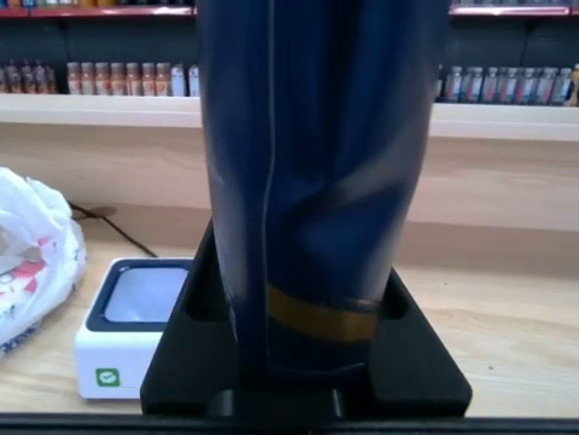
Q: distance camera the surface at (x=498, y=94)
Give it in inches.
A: 73.4in
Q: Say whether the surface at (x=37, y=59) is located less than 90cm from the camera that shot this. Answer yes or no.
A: no
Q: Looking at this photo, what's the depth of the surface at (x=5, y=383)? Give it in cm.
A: 30.3cm
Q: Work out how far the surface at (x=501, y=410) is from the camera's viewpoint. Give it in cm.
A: 32.0cm
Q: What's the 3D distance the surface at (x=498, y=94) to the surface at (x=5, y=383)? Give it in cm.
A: 207.4cm
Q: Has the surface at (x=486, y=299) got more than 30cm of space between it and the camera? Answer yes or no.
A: yes
